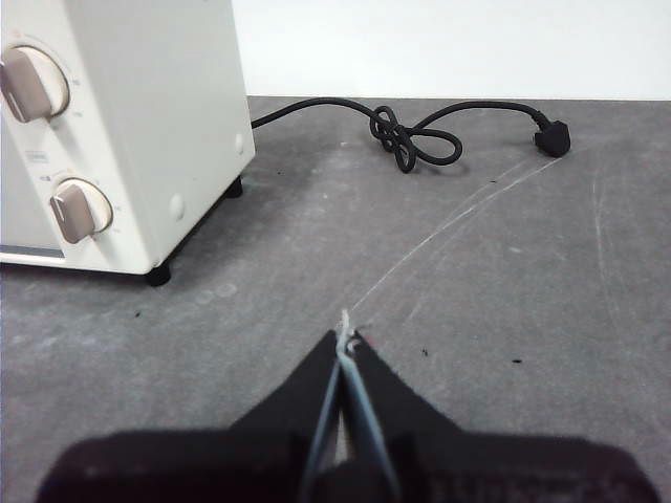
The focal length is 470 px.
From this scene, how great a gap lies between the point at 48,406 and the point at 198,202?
0.552 feet

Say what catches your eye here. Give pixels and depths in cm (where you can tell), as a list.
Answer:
- cord (415, 134)
- table (503, 283): 33.5 cm

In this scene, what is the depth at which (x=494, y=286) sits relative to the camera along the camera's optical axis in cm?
33.2

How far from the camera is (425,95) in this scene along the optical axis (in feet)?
2.345

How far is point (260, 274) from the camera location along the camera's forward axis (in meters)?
0.358

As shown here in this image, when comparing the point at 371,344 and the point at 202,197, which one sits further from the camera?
the point at 202,197

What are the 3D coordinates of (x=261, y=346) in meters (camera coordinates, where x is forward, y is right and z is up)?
(0.294, -0.051, -0.060)

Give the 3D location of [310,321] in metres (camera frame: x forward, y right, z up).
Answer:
(0.312, -0.022, -0.047)

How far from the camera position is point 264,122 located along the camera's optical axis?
1.690ft

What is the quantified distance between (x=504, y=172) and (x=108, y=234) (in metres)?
0.373

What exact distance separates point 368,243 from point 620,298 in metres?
0.182

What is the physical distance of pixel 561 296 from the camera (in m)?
0.322

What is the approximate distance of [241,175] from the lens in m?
0.508

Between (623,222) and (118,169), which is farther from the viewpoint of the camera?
(623,222)

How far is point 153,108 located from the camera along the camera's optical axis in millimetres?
297

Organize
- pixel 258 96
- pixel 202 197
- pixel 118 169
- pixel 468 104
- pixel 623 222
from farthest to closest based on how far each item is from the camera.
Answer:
pixel 258 96 → pixel 468 104 → pixel 623 222 → pixel 202 197 → pixel 118 169

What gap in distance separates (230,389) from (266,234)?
0.543 feet

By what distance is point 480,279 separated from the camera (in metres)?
0.340
